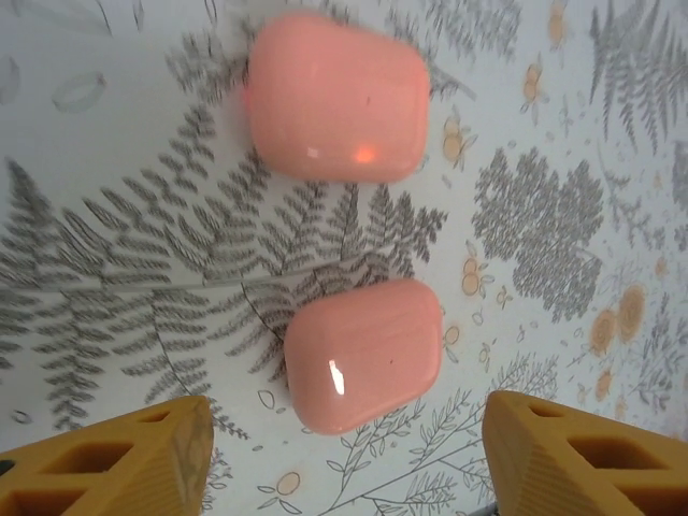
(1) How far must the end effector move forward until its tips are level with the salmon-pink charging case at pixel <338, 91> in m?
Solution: The axial distance from the jaws to the salmon-pink charging case at pixel <338, 91> is 0.05m.
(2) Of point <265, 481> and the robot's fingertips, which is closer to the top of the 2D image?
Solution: The robot's fingertips are closer to the top edge than point <265, 481>.
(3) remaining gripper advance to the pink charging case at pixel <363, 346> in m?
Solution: The fingertips would draw level with the pink charging case at pixel <363, 346> after a forward move of 0.04m.
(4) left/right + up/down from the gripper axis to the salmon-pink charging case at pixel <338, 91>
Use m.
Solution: For the TCP to aim directly at the salmon-pink charging case at pixel <338, 91>, the required in-plane correction is 0.00m to the left and 0.06m up.
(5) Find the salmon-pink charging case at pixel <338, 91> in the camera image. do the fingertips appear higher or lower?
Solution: In the camera image, the fingertips appear lower than the salmon-pink charging case at pixel <338, 91>.
